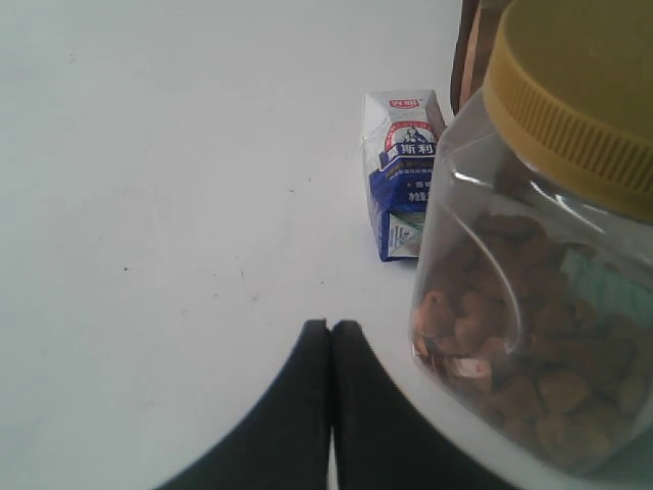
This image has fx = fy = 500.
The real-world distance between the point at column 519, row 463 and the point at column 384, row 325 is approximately 8.1 centimetres.
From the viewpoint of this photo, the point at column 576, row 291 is 13.6 centimetres away.
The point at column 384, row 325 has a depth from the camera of 24.9 centimetres.
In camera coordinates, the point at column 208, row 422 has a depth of 21.8 centimetres.
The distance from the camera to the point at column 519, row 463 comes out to 20.3 centimetres.
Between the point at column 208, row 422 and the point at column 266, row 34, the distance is 36.1 centimetres.
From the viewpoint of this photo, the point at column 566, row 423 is 17.6 centimetres away.
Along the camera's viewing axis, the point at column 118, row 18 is 49.8 centimetres out.
